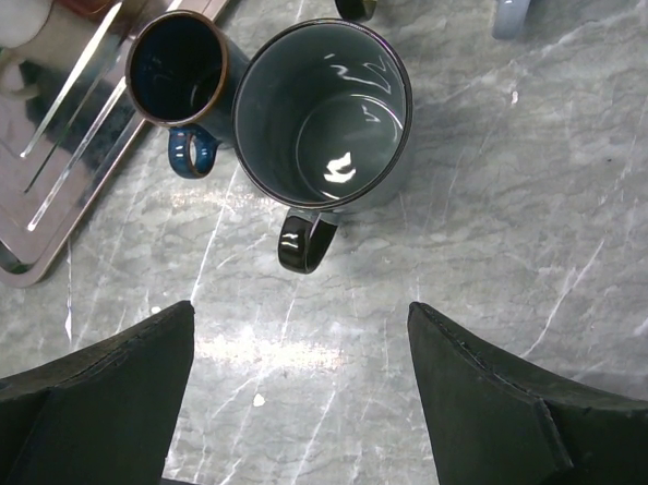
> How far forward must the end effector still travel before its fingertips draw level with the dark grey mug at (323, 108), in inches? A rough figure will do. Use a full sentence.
Ignoring sideways offset, the dark grey mug at (323, 108) is ahead of the fingertips along the gripper's pointing direction by 7in.
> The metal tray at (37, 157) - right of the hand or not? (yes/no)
No.
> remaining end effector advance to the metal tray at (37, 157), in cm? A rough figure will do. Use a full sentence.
Moving straight along its axis, the tool tip reaches the level of the metal tray at (37, 157) after 21cm.
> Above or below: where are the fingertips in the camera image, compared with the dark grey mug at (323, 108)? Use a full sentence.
In the camera image, the fingertips are below the dark grey mug at (323, 108).
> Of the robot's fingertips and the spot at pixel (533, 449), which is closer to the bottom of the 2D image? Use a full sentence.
The spot at pixel (533, 449) is closer to the bottom edge than the robot's fingertips.
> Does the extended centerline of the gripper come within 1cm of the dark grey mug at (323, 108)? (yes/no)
No.
